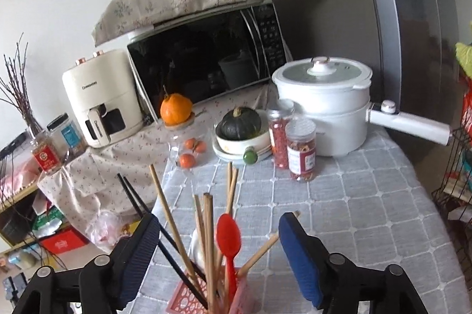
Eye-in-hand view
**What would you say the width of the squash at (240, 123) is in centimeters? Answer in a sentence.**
The span of the squash at (240, 123) from edge to edge is 10.1 centimetres.

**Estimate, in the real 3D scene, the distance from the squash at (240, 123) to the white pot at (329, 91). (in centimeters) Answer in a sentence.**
The distance of the squash at (240, 123) from the white pot at (329, 91) is about 21.3 centimetres.

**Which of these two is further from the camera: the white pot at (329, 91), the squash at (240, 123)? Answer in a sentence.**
Between the white pot at (329, 91) and the squash at (240, 123), the one lying at greater depth is the squash.

